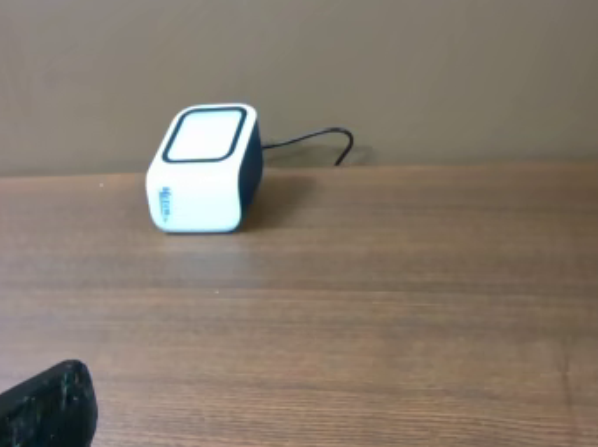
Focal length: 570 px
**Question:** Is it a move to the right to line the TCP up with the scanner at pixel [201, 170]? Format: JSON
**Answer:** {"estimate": false}

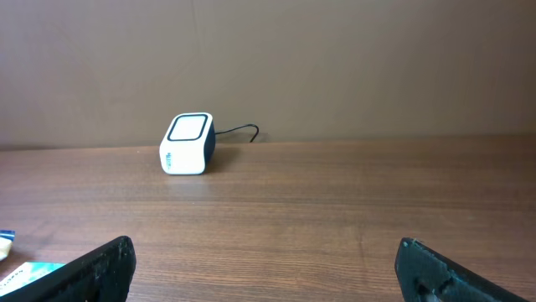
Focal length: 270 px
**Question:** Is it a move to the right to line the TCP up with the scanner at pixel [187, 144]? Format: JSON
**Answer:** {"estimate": false}

